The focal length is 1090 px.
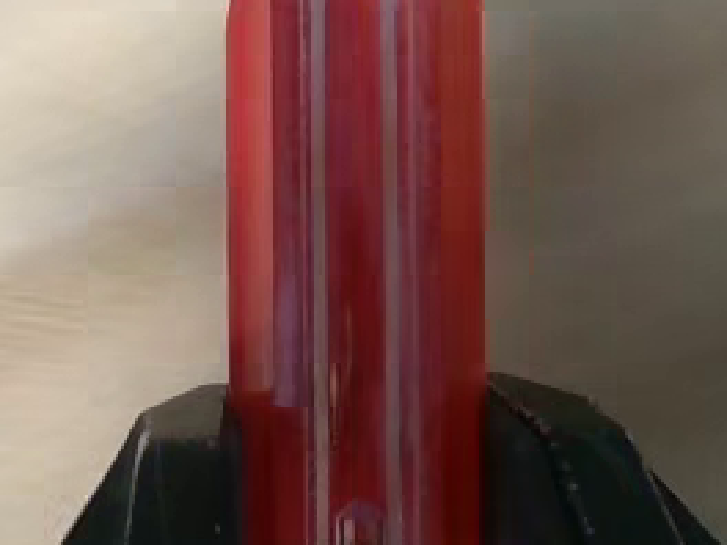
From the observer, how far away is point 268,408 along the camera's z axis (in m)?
0.093

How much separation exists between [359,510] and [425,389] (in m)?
0.012

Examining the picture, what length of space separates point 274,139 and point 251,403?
0.023 meters

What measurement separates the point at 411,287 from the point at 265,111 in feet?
0.065

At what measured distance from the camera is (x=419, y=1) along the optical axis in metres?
0.091

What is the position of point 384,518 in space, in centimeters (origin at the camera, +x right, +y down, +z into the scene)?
(0.2, 2.1, 9.1)

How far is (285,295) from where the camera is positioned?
0.304 feet

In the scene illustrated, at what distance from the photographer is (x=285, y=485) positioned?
92 mm

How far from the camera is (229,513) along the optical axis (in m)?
0.078

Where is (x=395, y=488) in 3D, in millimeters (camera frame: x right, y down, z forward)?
(3, 18, 91)

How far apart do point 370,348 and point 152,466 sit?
0.069 feet

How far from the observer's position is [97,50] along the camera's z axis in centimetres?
14.5

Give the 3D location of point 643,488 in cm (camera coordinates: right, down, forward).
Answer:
(2.0, 1.6, 7.9)

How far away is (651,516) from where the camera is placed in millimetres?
76

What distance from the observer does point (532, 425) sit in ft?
0.287

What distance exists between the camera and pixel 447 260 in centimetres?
9.2
